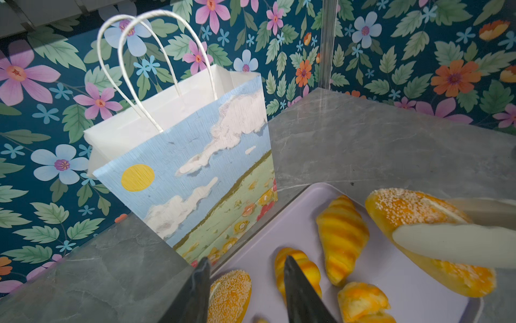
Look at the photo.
Horizontal direction for moving the croissant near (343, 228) to the lilac tray near (422, 301)? (left/right) Right.
Toward the croissant: does the seeded bun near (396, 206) go closer to the camera or farther from the camera? Farther.
Is the croissant broader than 4.1 inches? Return a boolean. False
